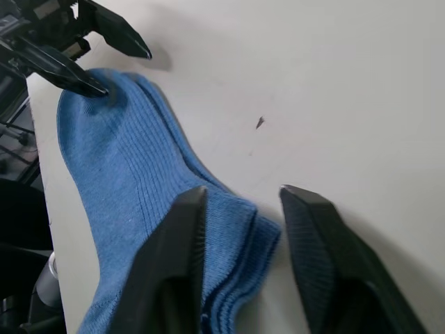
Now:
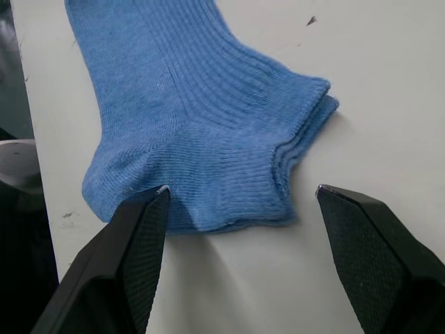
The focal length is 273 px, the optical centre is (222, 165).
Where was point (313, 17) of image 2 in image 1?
[261, 118]
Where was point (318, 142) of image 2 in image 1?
[276, 269]
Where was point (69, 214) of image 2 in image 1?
out of view
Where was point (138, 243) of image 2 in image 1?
on the gripper
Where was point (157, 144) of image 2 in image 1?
hidden
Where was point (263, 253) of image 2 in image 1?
out of view
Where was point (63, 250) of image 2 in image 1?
out of view
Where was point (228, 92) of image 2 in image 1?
hidden
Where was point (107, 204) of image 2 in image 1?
out of view
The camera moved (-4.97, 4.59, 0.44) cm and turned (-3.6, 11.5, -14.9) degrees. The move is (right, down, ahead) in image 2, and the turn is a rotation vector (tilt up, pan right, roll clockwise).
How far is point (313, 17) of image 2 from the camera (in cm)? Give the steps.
In image 1: (261, 118)
Lens distortion: small
Corrected for the turn = (261, 118) rotated by (3.6, -11.5, 14.9) degrees = (220, 106)
Parallax in x = 220 - 313 = -93 px
Pixels from centre = 220 - 222 = -2 px
Depth = (focal length · move right - pixels from centre · move ahead) / parallax = (273 · (-4.97) - (-2) · 0.44) / (-93) = (-1356.81 - (-0.88)) / (-93) = -1355.93 / (-93) = 14.6 cm
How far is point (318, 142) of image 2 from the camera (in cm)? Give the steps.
In image 1: (276, 269)
Lens distortion: small
Corrected for the turn = (276, 269) rotated by (3.6, -11.5, 14.9) degrees = (195, 252)
Parallax in x = 195 - 318 = -123 px
Pixels from centre = 195 - 222 = -27 px
Depth = (focal length · move right - pixels from centre · move ahead) / parallax = (273 · (-4.97) - (-27) · 0.44) / (-123) = (-1356.81 - (-11.88)) / (-123) = -1344.93 / (-123) = 10.9 cm
